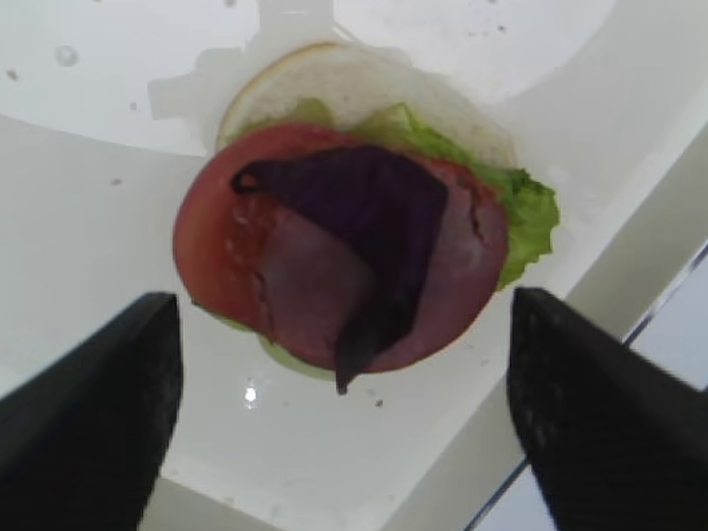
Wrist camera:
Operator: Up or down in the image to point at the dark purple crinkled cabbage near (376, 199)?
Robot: up
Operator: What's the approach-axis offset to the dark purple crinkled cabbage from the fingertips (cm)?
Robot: 3.6 cm
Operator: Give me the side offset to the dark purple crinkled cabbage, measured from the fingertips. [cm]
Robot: right by 0.7 cm
